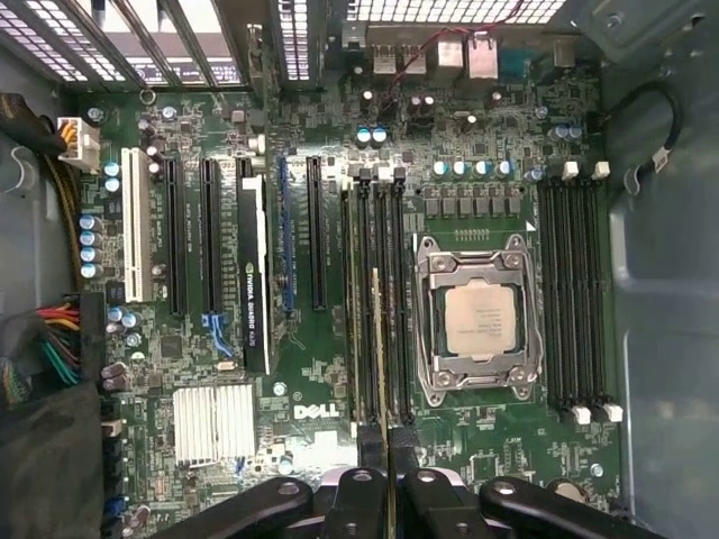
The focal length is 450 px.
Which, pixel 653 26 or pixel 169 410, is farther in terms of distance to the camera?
pixel 169 410

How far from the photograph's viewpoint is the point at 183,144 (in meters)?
0.261

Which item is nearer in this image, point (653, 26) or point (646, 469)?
point (653, 26)

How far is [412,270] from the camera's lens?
27.0cm

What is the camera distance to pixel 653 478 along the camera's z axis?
0.847ft

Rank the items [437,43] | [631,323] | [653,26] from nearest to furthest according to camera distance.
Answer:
1. [653,26]
2. [437,43]
3. [631,323]

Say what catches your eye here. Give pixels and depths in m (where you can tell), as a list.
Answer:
- stick (380,357)
- processor socket (478,320): 0.267 m
- graphics card (253,271): 0.195 m
- silver heatsink (215,425): 0.251 m

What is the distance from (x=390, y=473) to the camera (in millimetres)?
134

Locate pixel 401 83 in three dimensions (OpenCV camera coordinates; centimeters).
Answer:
(2.7, -11.7, 26.9)

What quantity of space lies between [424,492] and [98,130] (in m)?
0.261

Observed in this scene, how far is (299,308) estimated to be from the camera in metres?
0.265

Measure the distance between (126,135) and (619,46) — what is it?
10.81 inches

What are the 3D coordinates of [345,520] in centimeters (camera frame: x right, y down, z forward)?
(-0.3, 5.2, 9.3)

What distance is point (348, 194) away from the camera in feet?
0.800

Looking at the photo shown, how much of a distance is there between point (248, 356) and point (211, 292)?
77 mm

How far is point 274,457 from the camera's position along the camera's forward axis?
0.262 meters

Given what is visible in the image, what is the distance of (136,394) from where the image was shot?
10.06 inches

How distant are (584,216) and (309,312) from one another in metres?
0.183
